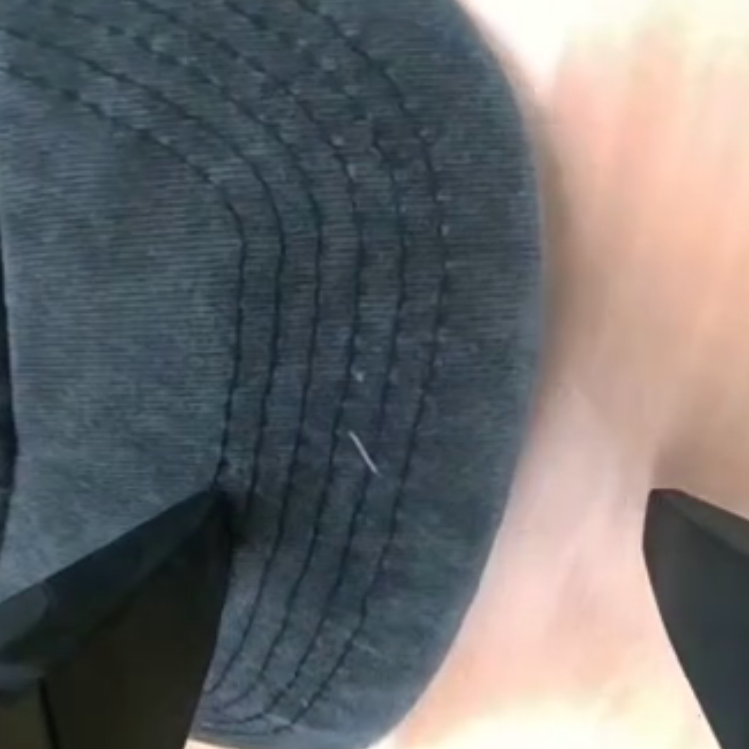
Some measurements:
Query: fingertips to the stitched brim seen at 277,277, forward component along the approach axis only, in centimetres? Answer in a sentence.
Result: In the pointing direction, the distance still to close between the jaws and the stitched brim seen at 277,277 is 0.9 cm.
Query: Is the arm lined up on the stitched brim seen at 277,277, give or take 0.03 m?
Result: nope
